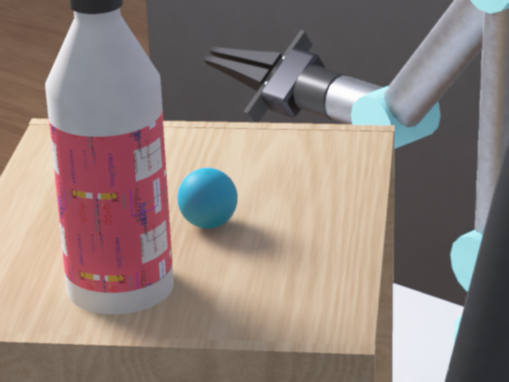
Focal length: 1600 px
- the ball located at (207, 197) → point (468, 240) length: 446 mm
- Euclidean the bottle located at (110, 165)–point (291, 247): 161 mm
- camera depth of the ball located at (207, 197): 1024 mm
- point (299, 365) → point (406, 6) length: 1315 mm
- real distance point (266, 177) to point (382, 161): 85 mm
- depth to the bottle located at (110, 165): 912 mm
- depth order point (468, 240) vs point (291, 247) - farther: point (468, 240)
